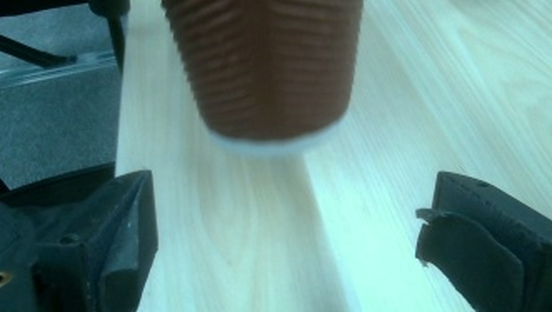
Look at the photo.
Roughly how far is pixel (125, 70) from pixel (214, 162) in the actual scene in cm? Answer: 11.5
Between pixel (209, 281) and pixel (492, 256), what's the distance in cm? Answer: 12.7
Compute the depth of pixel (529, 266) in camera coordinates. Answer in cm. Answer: 6.7
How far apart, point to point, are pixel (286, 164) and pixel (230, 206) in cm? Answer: 3.9
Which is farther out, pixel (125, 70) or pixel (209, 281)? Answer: pixel (125, 70)
